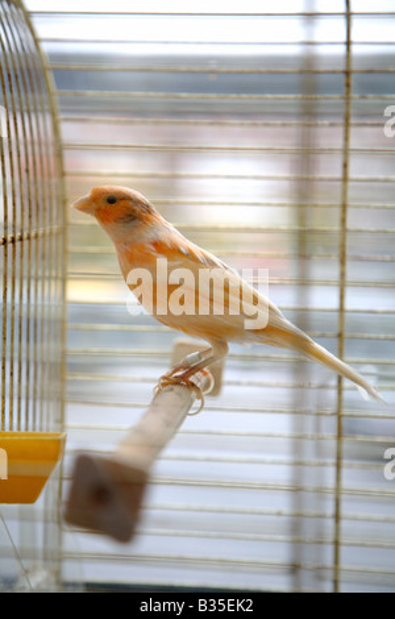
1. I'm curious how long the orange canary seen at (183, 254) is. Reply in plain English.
It's about 13.0 centimeters long.
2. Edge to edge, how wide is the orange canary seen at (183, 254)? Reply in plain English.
I'd say 4.5 centimeters.
